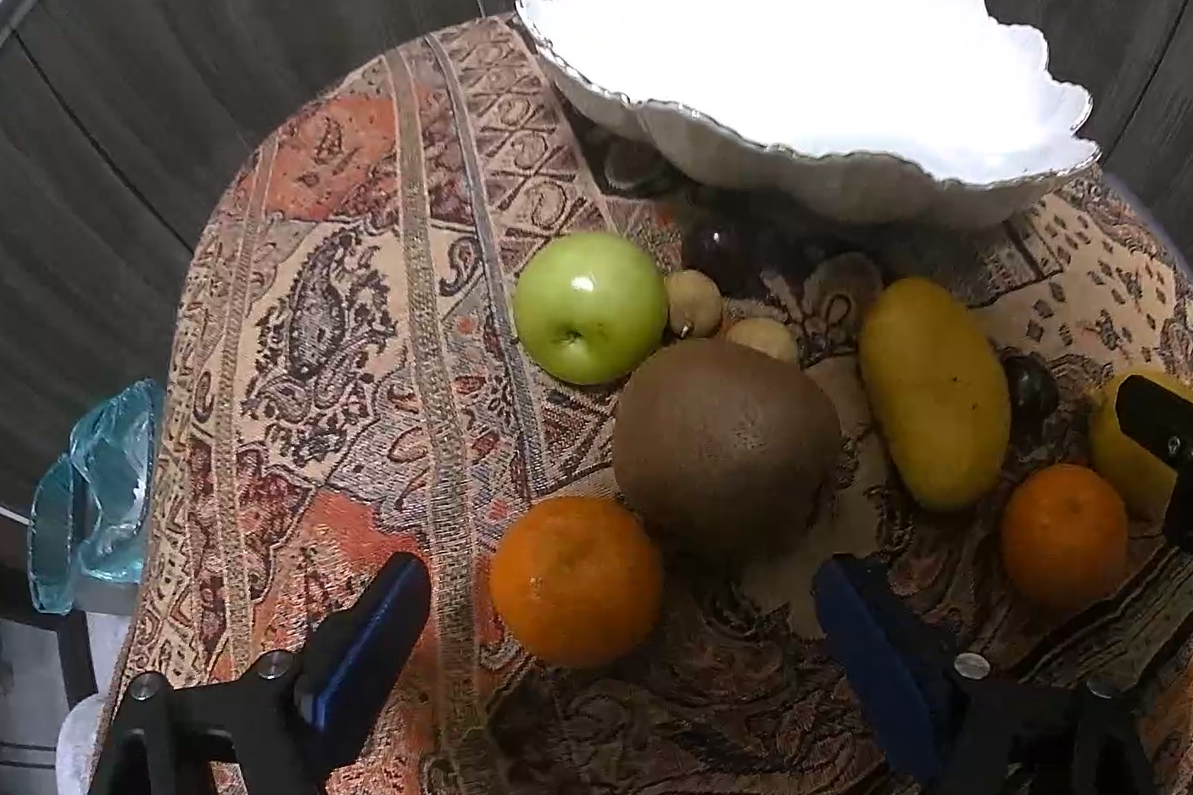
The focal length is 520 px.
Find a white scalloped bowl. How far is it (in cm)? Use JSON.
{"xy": [851, 82], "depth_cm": 23.1}
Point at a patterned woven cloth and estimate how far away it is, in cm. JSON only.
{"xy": [357, 403], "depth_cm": 17.8}
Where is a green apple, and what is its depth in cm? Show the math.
Position in the image: (588, 297)
Endpoints: (532, 358), (647, 255)
Size in the image = √((647 - 532)² + (358 - 255)²) = 154 px
True size ≈ 4.7 cm
Distance = focal length · true size / size in the image = 520 · 4.7 / 154 = 15.9 cm
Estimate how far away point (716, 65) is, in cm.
24.0
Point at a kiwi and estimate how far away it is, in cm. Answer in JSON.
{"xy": [724, 438], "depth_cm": 12.0}
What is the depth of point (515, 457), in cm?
16.5
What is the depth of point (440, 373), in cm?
18.0
